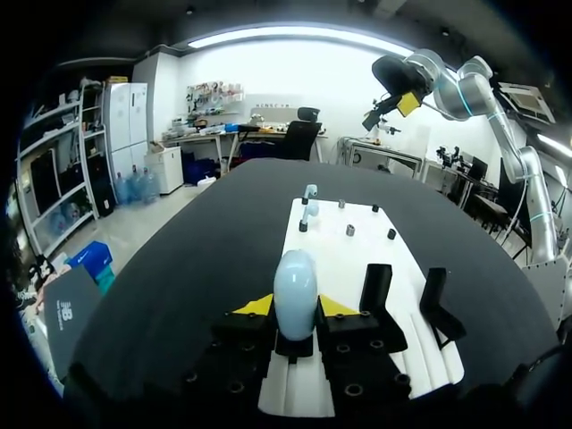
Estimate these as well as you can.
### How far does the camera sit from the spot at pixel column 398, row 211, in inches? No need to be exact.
Estimated at 13 in.

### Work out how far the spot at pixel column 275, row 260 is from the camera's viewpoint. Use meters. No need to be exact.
0.20 m from the camera.

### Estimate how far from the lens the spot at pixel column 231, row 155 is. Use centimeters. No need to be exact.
Around 245 cm.

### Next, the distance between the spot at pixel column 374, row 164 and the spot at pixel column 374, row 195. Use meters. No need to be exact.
About 2.89 m, straight-line.

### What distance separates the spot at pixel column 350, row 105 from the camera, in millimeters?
The spot at pixel column 350, row 105 sits about 2433 mm away.

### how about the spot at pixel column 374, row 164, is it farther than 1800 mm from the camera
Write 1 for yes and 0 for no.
1

